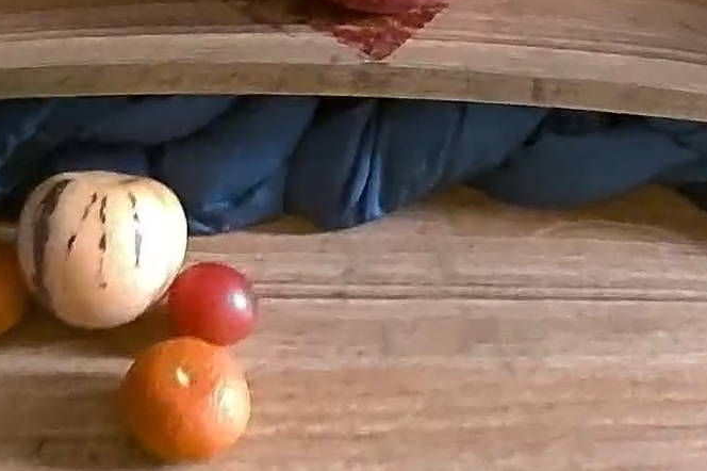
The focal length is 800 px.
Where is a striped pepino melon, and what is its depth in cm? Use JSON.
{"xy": [104, 248], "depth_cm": 20.3}
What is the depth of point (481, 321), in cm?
24.0
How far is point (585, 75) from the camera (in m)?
0.21
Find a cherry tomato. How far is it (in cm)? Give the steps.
Location: (210, 304)
Edges: (169, 291), (255, 313)
Apparent size = sqrt((255 - 169)^2 + (313 - 291)^2) = 89 px
Actual size: about 2.5 cm
Distance from the camera = focal length * actual size / apparent size = 800 * 2.5 / 89 = 22.5 cm
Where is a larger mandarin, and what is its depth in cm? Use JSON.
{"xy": [184, 396], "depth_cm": 19.5}
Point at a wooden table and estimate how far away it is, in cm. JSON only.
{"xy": [601, 388], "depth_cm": 22.6}
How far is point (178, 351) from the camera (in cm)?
20.1
